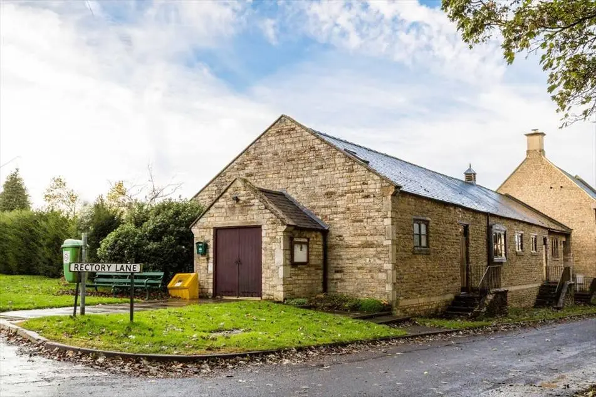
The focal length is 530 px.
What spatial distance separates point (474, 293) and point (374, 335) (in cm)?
1062

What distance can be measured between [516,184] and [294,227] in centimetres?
2905

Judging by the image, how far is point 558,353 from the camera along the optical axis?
40.6 ft

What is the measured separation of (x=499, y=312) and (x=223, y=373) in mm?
16055

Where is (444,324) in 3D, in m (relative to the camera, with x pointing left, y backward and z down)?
(-4.83, -17.53, 4.16)

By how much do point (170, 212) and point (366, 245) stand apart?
26.5ft

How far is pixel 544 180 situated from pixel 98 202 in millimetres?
31287

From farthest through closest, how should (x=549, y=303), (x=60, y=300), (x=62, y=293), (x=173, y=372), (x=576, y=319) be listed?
(x=549, y=303) → (x=576, y=319) → (x=62, y=293) → (x=60, y=300) → (x=173, y=372)

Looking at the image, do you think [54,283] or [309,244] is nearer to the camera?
[309,244]

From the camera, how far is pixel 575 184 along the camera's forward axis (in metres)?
38.3

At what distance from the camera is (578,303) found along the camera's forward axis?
108 feet

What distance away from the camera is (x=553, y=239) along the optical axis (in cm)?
3556

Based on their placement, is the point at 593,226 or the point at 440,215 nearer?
the point at 440,215

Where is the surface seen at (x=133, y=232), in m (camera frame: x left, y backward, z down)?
(6.51, -21.12, 1.33)

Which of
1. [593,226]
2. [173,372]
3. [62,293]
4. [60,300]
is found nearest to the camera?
[173,372]

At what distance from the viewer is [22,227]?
95.6 feet

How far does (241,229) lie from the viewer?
18266mm

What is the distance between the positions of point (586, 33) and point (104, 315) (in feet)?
36.6

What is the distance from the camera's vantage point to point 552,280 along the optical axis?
34.0 m

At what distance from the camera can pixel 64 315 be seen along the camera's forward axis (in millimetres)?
12438

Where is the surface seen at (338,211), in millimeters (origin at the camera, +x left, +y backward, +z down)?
(-1446, -19203, 463)

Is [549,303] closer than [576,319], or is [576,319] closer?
[576,319]

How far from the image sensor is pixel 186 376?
8430 mm
